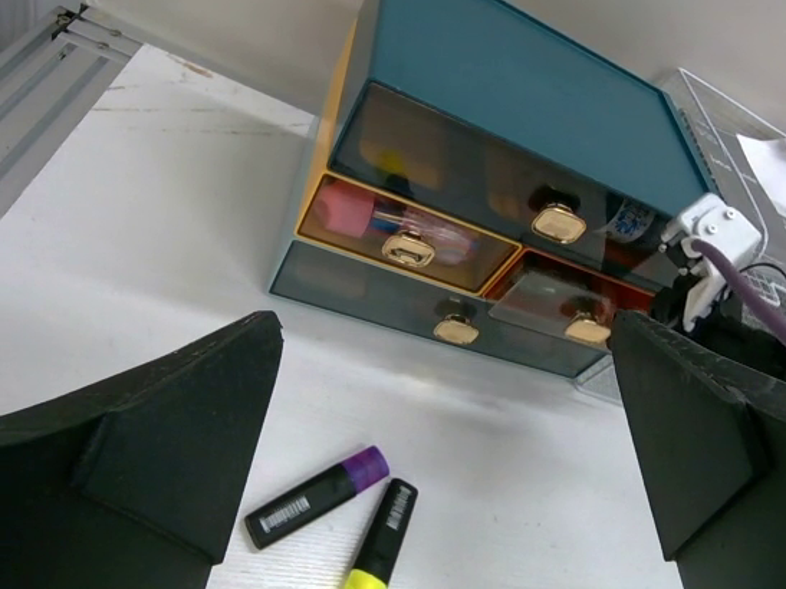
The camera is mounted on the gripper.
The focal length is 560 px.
> What's the spacing between the jaw tips and the purple-capped black marker @ (x=326, y=490)? No need to be exact. Use a full sentence.
The gap from the gripper tips to the purple-capped black marker @ (x=326, y=490) is around 30cm.
> Could you estimate how far the gold handle @ (x=556, y=223) is from the fingertips of the gripper? No need to be exact. Use a full sentence.
Right now, the gold handle @ (x=556, y=223) is 27cm from the gripper tips.
